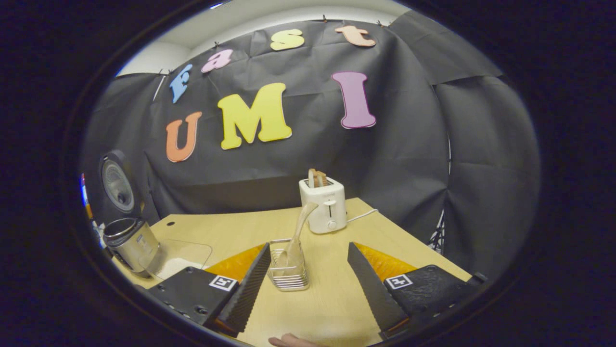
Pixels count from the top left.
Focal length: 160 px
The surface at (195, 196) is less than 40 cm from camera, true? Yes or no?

no

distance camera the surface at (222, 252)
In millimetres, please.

401

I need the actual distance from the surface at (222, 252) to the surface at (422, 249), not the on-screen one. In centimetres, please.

56.8

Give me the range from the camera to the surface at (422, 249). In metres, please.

0.290

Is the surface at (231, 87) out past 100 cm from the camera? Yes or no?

no

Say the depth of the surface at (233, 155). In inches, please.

26.2

